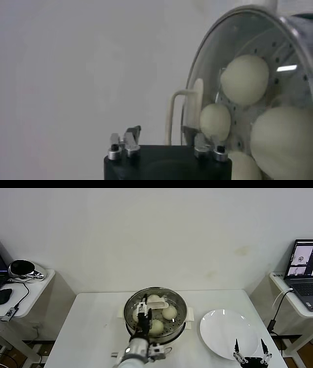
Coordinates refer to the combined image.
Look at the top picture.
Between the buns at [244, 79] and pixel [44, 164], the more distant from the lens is pixel [44, 164].
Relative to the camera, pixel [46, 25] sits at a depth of twenty-two inches.
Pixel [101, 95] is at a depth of twenty-two inches.
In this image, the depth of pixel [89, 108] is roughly twenty-two inches.
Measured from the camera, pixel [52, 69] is twenty-two inches away.
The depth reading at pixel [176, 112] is twenty-three inches.
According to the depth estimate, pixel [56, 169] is twenty-two inches from the camera.
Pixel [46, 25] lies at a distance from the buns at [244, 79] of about twenty-six inches.
